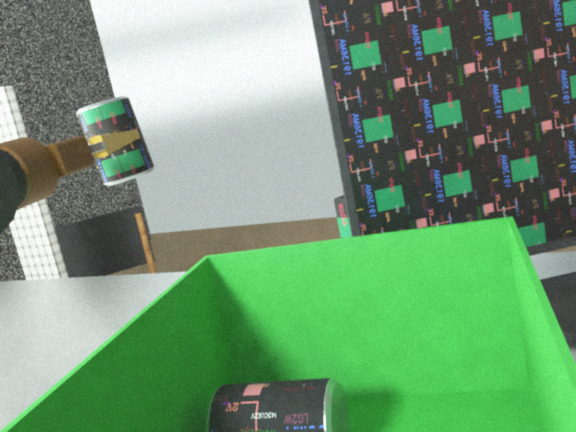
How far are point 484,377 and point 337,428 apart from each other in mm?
170

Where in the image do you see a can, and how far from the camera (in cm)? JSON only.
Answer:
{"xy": [117, 122], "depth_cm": 80.6}

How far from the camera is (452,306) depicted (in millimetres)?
566

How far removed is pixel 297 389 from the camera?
1.654 ft

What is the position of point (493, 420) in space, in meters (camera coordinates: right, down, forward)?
(0.181, 0.180, 0.531)

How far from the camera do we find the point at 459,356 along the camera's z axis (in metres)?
0.577

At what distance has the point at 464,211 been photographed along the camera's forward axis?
0.675 metres

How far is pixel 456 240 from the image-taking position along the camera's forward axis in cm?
55.0

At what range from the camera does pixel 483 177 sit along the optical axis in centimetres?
67.0

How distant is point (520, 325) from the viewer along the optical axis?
55.4 centimetres

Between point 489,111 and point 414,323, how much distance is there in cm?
25.0

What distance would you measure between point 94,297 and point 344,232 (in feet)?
1.970

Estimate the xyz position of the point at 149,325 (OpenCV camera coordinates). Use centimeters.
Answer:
(-11.2, 8.8, 48.9)

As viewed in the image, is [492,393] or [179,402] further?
[492,393]

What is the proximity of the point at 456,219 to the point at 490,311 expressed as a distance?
5.71 inches

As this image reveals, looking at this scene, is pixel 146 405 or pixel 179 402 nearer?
pixel 146 405

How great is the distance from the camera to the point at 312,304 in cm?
60.1

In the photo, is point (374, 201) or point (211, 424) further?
point (374, 201)
